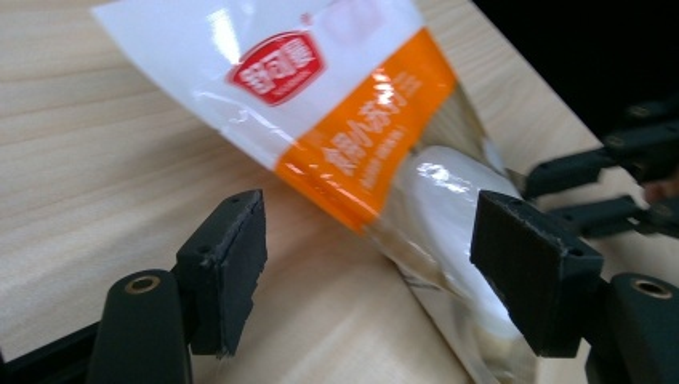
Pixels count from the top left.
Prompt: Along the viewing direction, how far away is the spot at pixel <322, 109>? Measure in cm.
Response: 12.2

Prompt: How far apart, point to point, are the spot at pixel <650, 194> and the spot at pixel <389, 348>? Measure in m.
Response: 0.178

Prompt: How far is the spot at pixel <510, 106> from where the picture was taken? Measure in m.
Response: 0.290

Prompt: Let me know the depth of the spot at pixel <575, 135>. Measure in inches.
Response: 12.9

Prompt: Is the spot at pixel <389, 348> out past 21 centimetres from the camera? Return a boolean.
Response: false

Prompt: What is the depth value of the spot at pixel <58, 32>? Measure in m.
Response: 0.138

